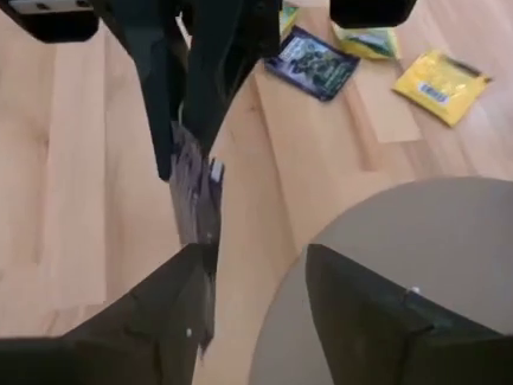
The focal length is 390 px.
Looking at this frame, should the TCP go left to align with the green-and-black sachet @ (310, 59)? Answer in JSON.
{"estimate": false}
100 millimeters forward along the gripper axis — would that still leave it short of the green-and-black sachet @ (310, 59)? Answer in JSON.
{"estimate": true}
